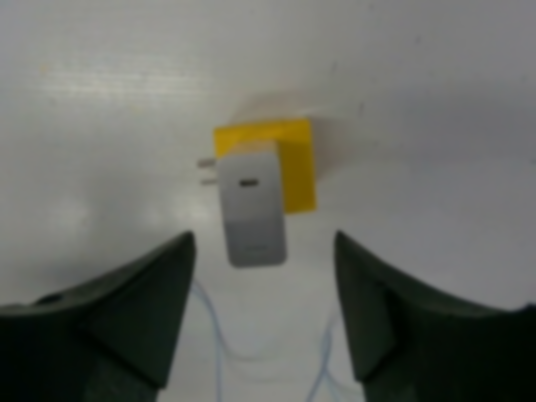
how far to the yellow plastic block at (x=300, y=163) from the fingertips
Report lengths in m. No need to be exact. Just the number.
0.07
